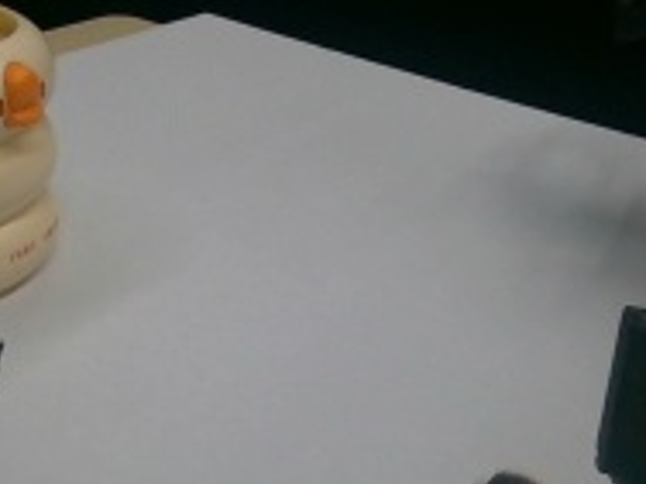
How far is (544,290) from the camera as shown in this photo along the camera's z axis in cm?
37.8

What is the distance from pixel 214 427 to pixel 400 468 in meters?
0.065

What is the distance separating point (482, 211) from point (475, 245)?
4.3 centimetres

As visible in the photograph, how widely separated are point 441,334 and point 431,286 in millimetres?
37

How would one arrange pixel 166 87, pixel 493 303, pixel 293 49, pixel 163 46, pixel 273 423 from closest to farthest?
pixel 273 423
pixel 493 303
pixel 166 87
pixel 163 46
pixel 293 49

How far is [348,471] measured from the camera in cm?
24.6

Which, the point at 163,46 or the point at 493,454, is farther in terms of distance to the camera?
the point at 163,46

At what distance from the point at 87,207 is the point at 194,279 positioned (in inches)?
3.02

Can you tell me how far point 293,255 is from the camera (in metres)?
0.359

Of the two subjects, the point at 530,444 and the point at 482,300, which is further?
the point at 482,300

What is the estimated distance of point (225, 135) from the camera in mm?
468

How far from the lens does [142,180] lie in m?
0.397

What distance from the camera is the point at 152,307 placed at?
0.989 ft

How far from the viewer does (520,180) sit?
1.609 ft

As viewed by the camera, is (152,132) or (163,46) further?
(163,46)

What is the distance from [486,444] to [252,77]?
373mm

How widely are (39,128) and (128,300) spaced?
78mm

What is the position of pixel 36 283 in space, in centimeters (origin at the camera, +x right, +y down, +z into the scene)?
(-12.0, 1.7, 29.9)

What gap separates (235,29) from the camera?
2.187ft

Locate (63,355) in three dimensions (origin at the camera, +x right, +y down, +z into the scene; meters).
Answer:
(-0.096, 0.042, 0.266)

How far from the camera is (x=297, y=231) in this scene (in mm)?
380

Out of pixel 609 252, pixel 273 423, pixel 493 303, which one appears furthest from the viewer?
pixel 609 252

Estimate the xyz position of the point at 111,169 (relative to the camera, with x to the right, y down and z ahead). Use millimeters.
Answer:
(-115, -39, 398)
